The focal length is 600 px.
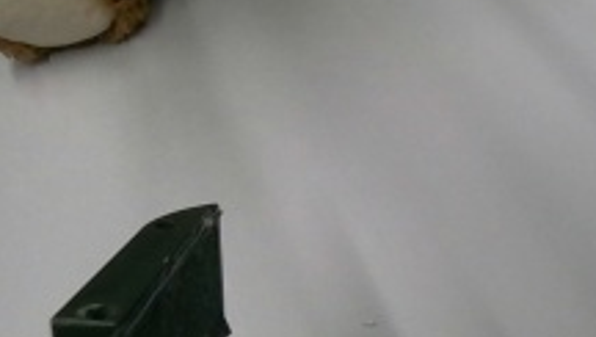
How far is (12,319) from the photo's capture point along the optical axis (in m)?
0.18

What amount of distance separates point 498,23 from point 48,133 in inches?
6.41

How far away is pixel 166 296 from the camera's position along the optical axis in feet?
0.26

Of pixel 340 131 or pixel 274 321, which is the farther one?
pixel 340 131

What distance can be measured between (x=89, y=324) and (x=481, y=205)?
11.0 cm

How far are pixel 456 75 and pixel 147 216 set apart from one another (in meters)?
0.10

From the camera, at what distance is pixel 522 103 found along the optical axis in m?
0.17

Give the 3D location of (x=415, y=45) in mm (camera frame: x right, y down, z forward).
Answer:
(39, -40, 195)

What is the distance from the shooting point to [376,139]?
0.18 m

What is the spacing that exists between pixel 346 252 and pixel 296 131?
48 millimetres

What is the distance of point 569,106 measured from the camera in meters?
0.16

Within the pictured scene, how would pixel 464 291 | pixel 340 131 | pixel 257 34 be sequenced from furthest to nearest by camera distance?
pixel 257 34 > pixel 340 131 > pixel 464 291

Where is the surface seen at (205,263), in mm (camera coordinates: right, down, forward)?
(-14, 15, 95)

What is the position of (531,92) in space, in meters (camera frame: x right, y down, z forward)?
(0.067, -0.022, 0.168)

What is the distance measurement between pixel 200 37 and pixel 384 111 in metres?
0.09

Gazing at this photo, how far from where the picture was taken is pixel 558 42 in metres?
0.17

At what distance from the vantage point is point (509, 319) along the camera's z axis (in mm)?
133

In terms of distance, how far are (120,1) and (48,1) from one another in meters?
0.03

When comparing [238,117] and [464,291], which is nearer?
[464,291]

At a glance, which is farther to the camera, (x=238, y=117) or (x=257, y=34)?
(x=257, y=34)

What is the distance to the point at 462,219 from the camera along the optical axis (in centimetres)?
15.2

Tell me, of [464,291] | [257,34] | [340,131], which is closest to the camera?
[464,291]

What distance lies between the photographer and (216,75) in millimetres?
218
